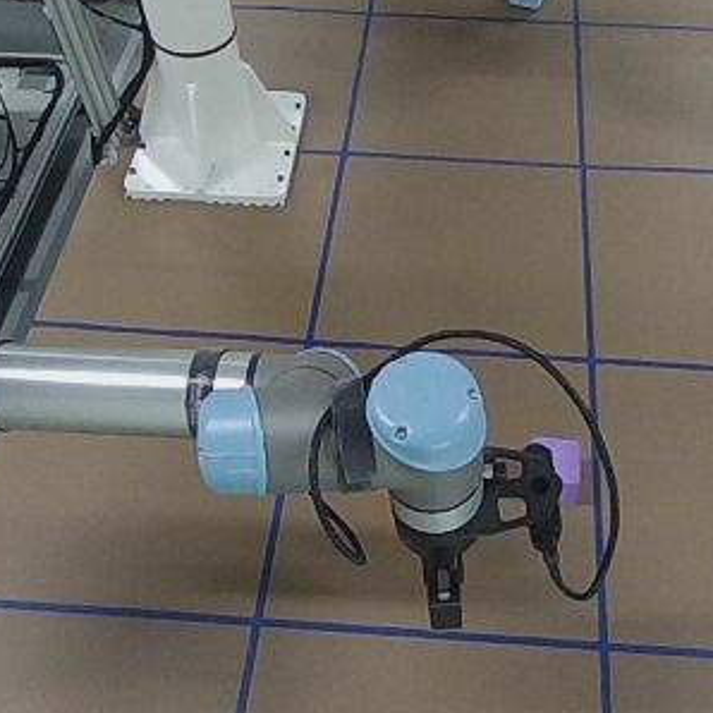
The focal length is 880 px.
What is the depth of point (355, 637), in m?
1.007
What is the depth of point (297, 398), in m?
0.596
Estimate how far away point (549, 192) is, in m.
1.429
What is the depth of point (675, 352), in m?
1.241
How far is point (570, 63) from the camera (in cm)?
162.5
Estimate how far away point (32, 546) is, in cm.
106.9
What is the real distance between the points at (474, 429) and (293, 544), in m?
0.569
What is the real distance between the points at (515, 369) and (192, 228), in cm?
55.4
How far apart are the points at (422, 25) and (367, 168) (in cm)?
41.6
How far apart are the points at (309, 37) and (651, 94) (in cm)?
63.9
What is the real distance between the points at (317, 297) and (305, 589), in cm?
44.7
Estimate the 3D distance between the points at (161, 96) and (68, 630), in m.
0.819
